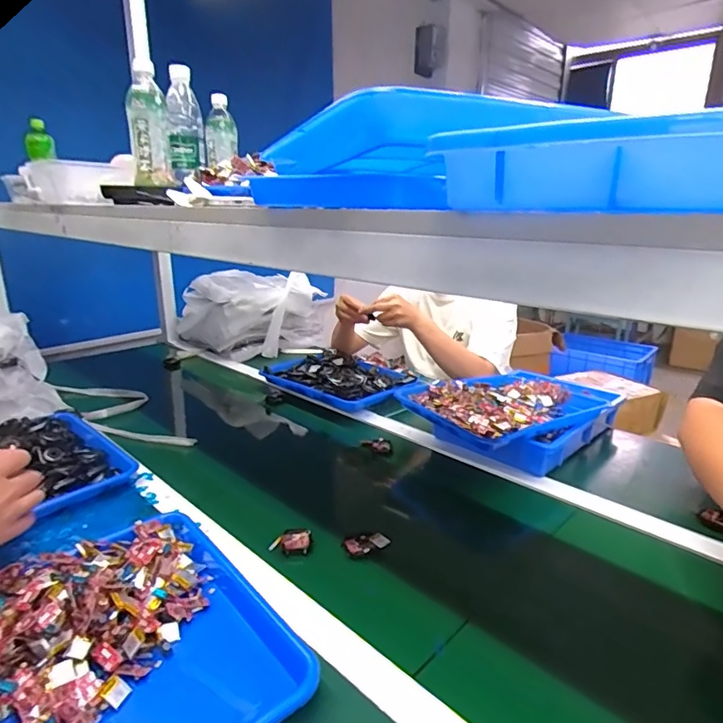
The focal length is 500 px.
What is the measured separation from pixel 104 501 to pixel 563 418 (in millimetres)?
717

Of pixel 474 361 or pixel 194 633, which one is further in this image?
pixel 474 361

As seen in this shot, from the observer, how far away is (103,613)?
0.474m

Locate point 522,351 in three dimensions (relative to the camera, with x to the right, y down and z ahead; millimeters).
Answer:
(848, -55, 2634)

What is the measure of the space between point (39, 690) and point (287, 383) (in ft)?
2.538

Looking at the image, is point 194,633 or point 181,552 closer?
point 194,633

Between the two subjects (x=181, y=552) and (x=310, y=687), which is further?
(x=181, y=552)

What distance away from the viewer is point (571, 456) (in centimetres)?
86.4

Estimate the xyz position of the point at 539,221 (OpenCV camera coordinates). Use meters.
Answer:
(0.104, -0.081, 0.291)

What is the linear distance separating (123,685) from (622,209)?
53.0cm

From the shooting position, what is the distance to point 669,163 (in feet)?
0.788

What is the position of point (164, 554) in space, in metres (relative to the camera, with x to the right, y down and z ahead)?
(-0.227, 0.223, 0.576)

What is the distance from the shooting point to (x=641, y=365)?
2.558m

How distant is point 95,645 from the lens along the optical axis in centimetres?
46.5

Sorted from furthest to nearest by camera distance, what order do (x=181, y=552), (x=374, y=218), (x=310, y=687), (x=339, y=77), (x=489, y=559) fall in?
(x=339, y=77) → (x=489, y=559) → (x=181, y=552) → (x=310, y=687) → (x=374, y=218)

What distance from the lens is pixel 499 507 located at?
84.1 cm

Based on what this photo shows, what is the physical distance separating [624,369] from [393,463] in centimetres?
191.1

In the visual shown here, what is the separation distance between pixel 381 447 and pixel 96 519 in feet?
1.489

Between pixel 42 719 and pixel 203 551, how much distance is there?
0.726 feet

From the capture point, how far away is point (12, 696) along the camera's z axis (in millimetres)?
423

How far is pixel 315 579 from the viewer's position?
2.045 feet

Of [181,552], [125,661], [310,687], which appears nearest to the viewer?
[310,687]

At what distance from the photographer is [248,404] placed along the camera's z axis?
1442 millimetres
